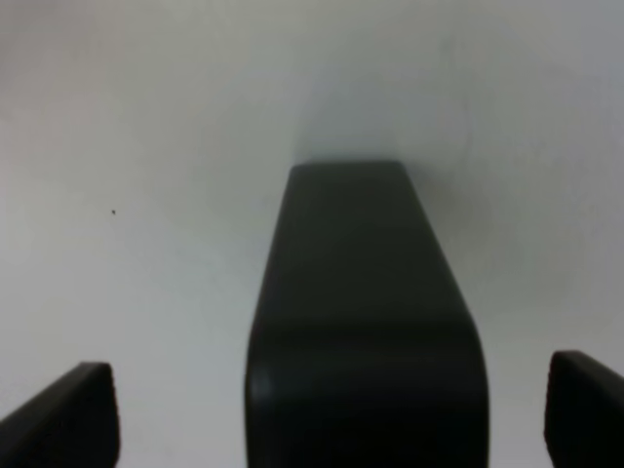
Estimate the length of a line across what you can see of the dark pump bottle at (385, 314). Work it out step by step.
Real size ≈ 3.2 cm
Endpoints: (255, 314), (470, 314)
Size in pixels = 470 - 255 = 215 px
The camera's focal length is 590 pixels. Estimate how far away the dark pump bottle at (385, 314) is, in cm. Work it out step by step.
Depth = focal length × real size / size in pixels = 590 × 3.2 / 215 = 8.8 cm
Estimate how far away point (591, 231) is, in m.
0.176
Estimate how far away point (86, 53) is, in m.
0.157
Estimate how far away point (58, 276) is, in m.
0.183
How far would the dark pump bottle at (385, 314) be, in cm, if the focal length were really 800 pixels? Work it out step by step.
Depth = focal length × real size / size in pixels = 800 × 3.2 / 215 = 11.9 cm
